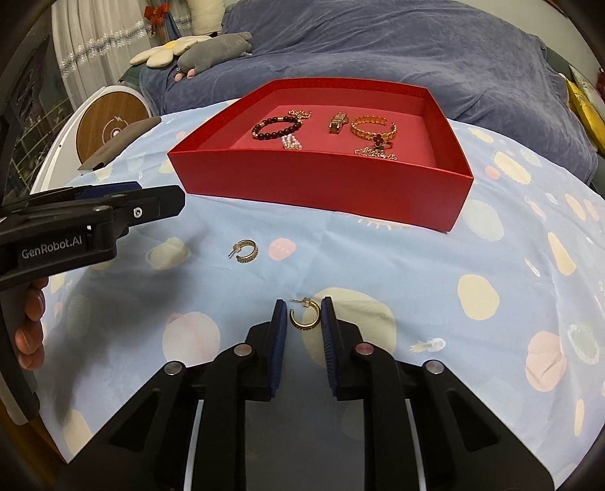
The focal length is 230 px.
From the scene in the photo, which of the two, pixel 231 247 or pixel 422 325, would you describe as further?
pixel 231 247

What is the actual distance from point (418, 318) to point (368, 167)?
93 millimetres

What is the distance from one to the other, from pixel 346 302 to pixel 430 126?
240 mm

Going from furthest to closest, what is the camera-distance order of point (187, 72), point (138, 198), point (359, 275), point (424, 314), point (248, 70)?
point (187, 72), point (248, 70), point (359, 275), point (424, 314), point (138, 198)

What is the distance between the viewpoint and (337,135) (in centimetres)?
24.8

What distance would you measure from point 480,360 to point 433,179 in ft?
0.362

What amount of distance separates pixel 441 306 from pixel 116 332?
220 millimetres

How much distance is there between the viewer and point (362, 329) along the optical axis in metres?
0.115

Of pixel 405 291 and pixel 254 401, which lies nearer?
pixel 254 401

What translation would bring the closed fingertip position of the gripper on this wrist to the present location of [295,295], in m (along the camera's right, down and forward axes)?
(-0.005, -0.008, 0.003)

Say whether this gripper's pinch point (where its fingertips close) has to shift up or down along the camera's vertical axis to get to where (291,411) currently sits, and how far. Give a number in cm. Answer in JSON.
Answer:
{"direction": "down", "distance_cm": 4.4}

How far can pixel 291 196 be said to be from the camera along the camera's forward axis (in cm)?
17.0

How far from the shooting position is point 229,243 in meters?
0.162

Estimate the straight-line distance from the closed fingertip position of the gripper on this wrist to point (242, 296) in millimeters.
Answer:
38

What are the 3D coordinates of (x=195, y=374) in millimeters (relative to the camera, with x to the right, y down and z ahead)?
(-38, 46, 67)

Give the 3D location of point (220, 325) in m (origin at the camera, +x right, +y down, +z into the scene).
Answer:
(-0.048, 0.046, 0.124)

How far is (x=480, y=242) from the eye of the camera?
0.139m

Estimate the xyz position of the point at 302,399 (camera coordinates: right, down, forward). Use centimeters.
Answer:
(0.0, 7.5, 9.5)

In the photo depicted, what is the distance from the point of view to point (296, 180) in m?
0.155

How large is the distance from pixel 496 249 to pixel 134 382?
0.271 meters

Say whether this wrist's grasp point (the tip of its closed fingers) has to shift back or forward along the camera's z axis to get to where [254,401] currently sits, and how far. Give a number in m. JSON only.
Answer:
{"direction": "back", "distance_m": 0.034}

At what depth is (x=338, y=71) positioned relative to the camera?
2.024 feet

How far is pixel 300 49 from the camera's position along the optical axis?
0.846 m

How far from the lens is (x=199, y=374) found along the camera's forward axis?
67 millimetres

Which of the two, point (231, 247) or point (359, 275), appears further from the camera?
point (231, 247)

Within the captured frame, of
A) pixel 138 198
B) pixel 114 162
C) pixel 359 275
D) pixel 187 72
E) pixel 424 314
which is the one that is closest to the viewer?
pixel 138 198

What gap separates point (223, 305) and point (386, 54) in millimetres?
1099
